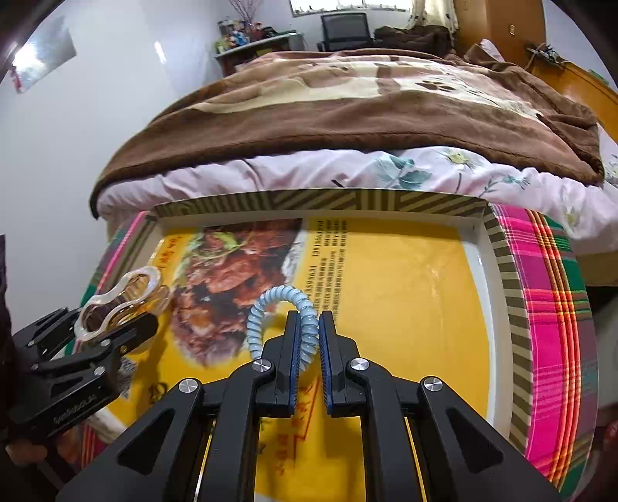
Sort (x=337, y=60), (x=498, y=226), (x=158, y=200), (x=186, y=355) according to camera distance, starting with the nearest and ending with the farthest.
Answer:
(x=498, y=226) < (x=186, y=355) < (x=158, y=200) < (x=337, y=60)

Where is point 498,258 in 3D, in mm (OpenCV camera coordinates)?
(131, -1, 125)

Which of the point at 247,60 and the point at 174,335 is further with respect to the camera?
the point at 247,60

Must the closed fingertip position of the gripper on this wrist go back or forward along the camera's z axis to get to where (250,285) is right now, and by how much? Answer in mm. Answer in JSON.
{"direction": "forward", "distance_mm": 45}

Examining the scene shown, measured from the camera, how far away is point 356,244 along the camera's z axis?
17.9cm

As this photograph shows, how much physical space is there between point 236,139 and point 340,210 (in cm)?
34.4

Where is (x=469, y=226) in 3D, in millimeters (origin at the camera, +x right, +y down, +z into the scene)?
(131, -26, 160)

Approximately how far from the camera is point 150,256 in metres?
0.22

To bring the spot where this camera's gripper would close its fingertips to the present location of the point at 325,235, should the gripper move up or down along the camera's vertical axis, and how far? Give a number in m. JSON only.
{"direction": "up", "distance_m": 0.056}

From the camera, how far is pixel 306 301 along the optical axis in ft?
0.41

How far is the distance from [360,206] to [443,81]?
853 mm

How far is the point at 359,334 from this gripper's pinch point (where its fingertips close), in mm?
34

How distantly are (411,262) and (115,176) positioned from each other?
0.65 metres

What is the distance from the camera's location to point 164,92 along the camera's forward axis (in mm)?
1123

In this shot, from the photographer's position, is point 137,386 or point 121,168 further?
point 121,168

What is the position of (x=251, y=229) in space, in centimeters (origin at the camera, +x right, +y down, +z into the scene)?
(-5.1, -2.7, 21.1)

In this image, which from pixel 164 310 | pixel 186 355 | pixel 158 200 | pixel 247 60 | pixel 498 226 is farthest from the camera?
pixel 247 60

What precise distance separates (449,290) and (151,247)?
0.936 feet

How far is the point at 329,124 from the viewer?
402 millimetres

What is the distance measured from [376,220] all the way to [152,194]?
446 millimetres

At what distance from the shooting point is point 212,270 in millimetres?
190

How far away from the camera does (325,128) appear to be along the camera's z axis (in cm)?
39.2

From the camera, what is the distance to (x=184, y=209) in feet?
0.71

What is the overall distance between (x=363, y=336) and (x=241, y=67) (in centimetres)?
246.7

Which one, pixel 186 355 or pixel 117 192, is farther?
pixel 117 192

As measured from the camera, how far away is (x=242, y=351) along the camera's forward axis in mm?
145

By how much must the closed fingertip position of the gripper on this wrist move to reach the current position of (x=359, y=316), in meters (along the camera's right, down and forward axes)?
(0.032, 0.000, 0.017)
